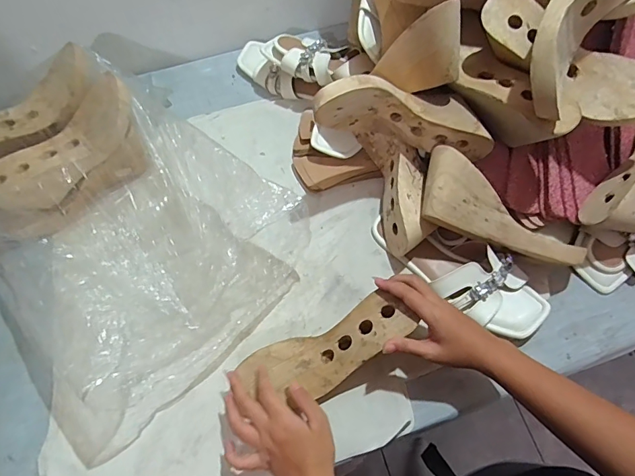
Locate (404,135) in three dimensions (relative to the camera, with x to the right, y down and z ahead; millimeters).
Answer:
(114, -133, 539)

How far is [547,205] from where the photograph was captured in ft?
1.759

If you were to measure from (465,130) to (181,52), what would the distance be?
1.705ft

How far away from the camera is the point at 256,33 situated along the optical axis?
755 mm

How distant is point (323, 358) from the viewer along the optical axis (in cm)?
49.5

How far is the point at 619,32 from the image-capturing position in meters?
0.467

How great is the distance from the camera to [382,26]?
564 mm

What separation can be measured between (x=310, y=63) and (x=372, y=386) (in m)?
0.462

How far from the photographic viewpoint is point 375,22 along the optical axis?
0.578 metres

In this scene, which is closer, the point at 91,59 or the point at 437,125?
the point at 437,125

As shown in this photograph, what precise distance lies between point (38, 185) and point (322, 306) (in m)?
0.386

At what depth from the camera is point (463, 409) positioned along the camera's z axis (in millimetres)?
485

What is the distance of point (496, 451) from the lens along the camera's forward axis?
108.4cm

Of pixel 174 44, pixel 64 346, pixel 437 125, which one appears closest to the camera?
pixel 64 346

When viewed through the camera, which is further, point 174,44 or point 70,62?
point 174,44

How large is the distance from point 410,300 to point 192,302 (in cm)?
28.3

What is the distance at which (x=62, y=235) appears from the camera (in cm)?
52.7

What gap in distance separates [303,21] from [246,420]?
0.647 m

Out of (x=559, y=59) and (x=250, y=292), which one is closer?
(x=559, y=59)

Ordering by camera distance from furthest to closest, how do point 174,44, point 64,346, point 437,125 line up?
point 174,44, point 437,125, point 64,346

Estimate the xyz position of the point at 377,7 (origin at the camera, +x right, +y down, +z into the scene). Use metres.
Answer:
(0.082, -0.309, 0.560)

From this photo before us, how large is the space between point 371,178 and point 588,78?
29.7cm

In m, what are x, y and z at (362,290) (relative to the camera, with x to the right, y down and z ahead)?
(0.060, 0.069, 0.550)
